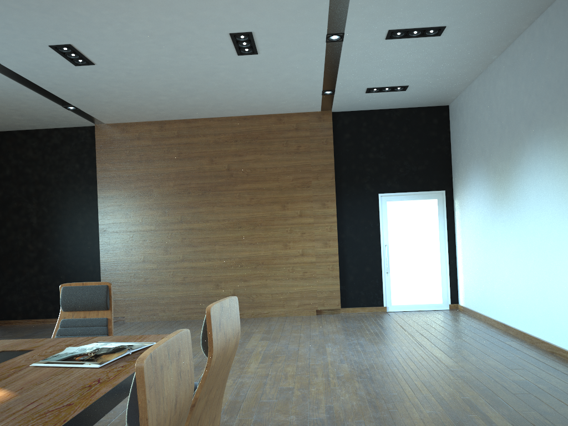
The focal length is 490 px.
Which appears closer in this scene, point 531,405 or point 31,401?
point 31,401

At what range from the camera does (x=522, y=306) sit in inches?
243

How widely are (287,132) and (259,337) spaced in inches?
154

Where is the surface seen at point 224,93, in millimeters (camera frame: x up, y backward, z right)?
(2218, -7663, -921)

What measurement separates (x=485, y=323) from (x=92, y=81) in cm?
671

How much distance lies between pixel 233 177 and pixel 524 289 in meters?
5.20

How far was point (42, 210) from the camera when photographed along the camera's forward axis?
9336mm

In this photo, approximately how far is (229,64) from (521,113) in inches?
146

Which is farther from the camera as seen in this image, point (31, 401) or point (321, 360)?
point (321, 360)

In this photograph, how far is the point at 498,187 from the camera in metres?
6.80

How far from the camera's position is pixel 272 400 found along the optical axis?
4.23 metres

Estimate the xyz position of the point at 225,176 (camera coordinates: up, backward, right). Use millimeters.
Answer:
(1099, -9058, -1079)

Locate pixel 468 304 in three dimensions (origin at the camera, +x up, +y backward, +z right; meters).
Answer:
(-1.17, -8.35, 3.13)

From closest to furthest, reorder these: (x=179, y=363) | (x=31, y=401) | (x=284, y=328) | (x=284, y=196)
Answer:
(x=179, y=363) → (x=31, y=401) → (x=284, y=328) → (x=284, y=196)

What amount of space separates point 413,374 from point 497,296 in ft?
9.39

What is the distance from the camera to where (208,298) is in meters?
9.05

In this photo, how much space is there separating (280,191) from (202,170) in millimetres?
1501

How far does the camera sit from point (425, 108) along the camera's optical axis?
8.97m

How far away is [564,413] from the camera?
11.9ft

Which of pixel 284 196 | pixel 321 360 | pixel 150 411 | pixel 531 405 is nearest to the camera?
pixel 150 411

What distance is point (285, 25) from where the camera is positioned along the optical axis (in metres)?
5.35

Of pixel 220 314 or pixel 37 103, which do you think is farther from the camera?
pixel 37 103

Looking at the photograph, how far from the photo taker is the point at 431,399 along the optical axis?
407cm
